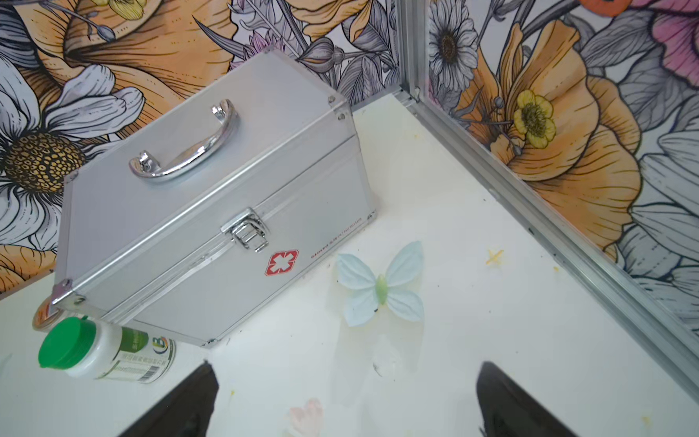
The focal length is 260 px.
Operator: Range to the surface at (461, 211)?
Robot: 32.8 cm
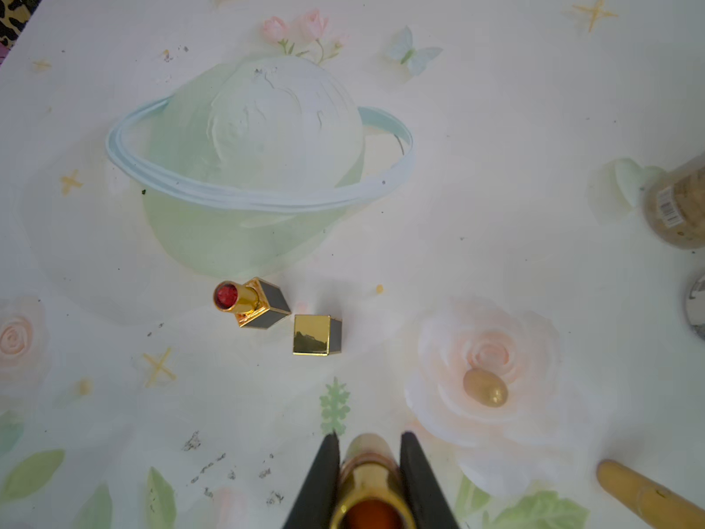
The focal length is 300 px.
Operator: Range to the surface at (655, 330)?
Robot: 18.1 cm
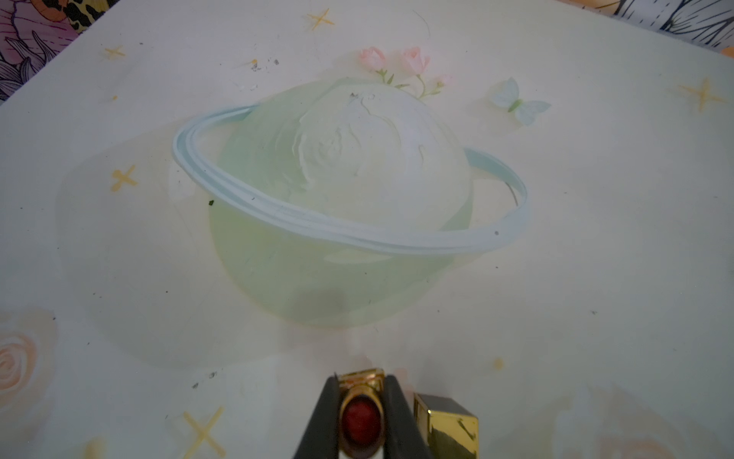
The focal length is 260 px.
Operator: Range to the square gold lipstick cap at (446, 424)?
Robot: 11.5 cm
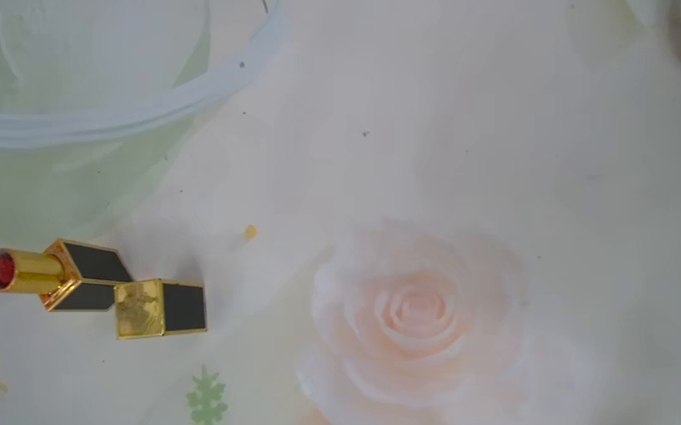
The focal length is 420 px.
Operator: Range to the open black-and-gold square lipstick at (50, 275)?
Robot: 17.4 cm
